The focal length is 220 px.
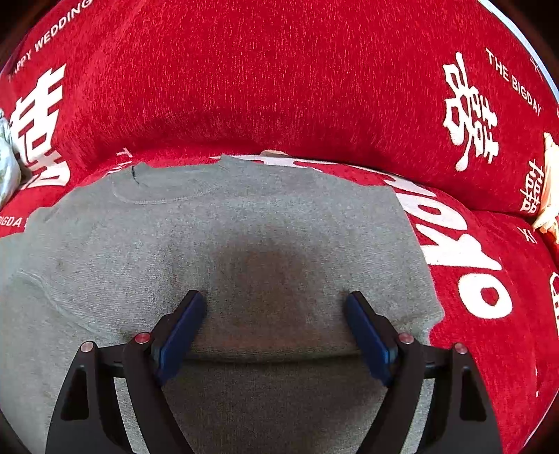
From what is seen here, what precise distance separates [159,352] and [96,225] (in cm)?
16.9

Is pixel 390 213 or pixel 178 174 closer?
pixel 390 213

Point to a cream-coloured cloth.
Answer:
(550, 189)

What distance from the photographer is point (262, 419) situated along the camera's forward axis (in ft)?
0.245

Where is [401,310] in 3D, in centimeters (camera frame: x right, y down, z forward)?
(7.9, 4.5, 11.3)

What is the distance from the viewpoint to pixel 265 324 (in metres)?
0.106

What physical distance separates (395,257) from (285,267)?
0.272 feet

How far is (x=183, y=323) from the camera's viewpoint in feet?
0.271

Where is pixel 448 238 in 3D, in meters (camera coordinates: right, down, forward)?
(0.200, 0.000, 0.187)

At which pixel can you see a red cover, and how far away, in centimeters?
(279, 87), 19.5 centimeters

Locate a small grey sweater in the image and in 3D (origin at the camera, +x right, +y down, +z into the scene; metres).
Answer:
[224,244], at (-0.035, 0.004, 0.149)

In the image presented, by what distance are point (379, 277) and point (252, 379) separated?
0.101 meters

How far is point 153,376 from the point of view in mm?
52

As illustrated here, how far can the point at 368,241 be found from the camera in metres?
0.154

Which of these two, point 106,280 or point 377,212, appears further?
point 377,212

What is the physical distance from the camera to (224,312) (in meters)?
0.110

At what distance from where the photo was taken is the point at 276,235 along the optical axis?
15.7 centimetres

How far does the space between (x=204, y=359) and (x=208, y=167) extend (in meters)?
0.207

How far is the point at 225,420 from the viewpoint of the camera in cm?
7.2

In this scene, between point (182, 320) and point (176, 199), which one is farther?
point (176, 199)
